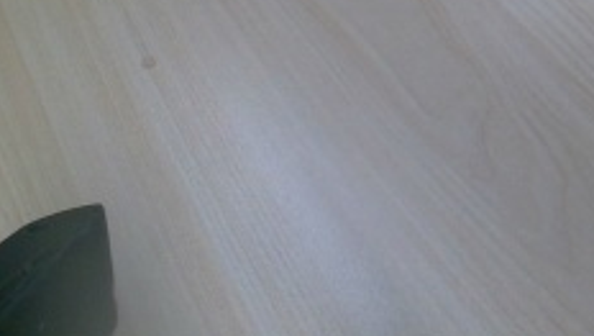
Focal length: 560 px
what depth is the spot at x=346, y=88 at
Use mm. 212
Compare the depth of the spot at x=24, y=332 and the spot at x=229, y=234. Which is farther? spot at x=229, y=234
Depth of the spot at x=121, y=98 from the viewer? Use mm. 215
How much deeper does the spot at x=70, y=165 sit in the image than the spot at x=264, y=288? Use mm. 27
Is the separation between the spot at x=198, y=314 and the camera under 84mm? no
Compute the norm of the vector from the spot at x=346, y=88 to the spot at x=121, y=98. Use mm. 85
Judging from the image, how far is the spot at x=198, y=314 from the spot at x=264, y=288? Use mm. 22
